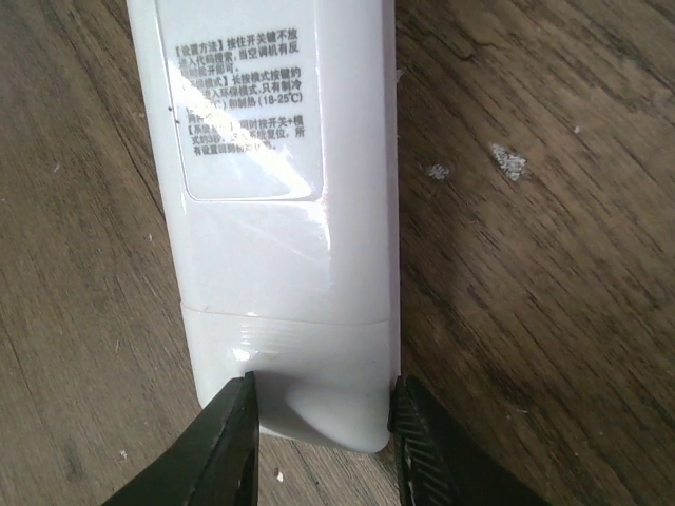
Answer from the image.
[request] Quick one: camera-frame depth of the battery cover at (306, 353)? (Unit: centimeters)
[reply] About 8.8 cm.
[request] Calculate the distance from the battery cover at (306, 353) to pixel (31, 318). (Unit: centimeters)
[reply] approx 14.2 cm
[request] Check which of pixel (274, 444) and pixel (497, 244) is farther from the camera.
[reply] It's pixel (274, 444).
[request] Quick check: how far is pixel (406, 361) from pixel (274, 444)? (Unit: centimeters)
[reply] That's roughly 4.8 cm.
